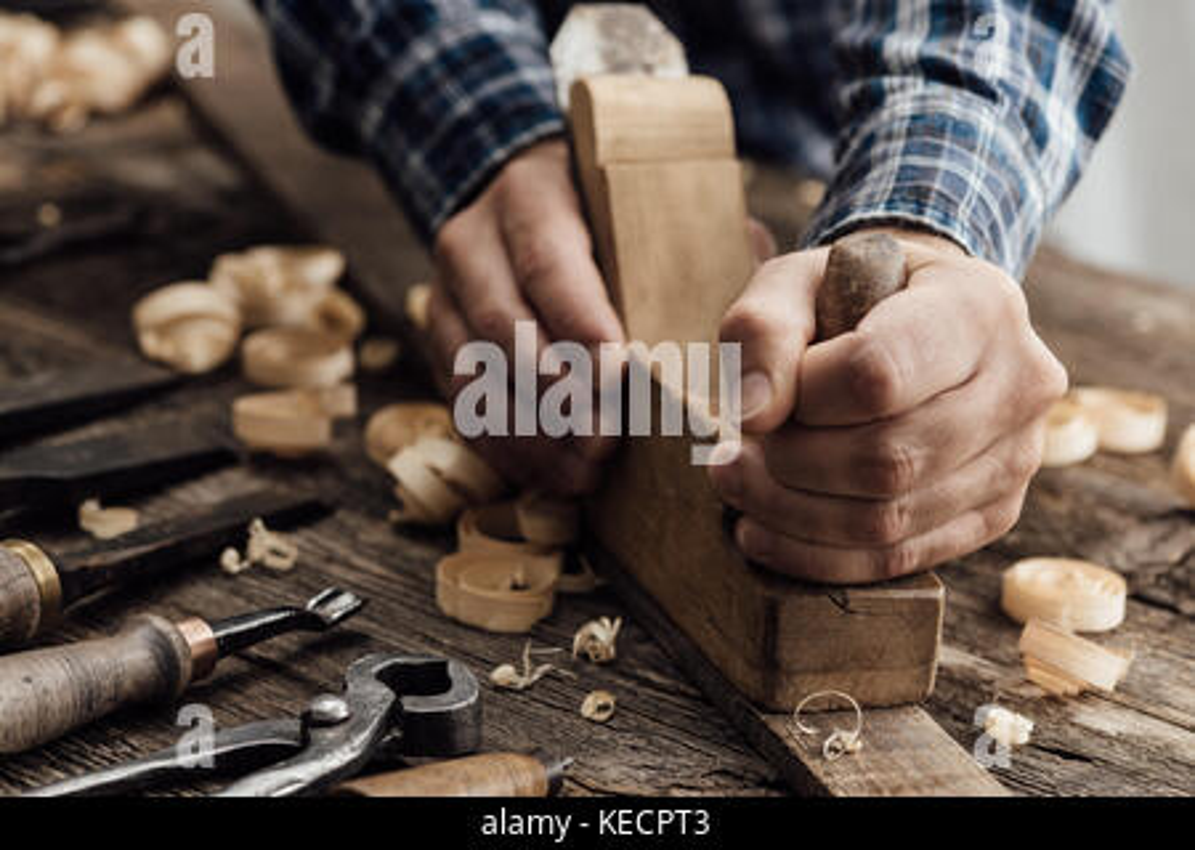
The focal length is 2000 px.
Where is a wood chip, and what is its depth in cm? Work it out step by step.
Location: (280, 282)
Endpoints: (213, 285), (343, 272)
Size in pixels = √((343 - 213)² + (285 - 272)²) = 131 px
Physical size ≈ 6.5 cm
Distance = focal length × physical size / size in pixels = 2000 × 6.5 / 131 = 99.2 cm
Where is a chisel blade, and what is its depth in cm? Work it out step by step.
Location: (179, 540)
Endpoints: (59, 580), (314, 495)
Size in pixels = √((314 - 59)² + (580 - 495)²) = 269 px
Physical size ≈ 9.8 cm
Distance = focal length × physical size / size in pixels = 2000 × 9.8 / 269 = 72.9 cm
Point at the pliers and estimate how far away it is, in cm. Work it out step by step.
Location: (319, 734)
Endpoints: (33, 792), (479, 697)
Size in pixels = √((479 - 33)² + (792 - 697)²) = 456 px
Physical size ≈ 14.2 cm
Distance = focal length × physical size / size in pixels = 2000 × 14.2 / 456 = 62.3 cm
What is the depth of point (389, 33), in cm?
90.4
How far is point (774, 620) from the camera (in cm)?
65.3
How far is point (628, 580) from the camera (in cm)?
74.6
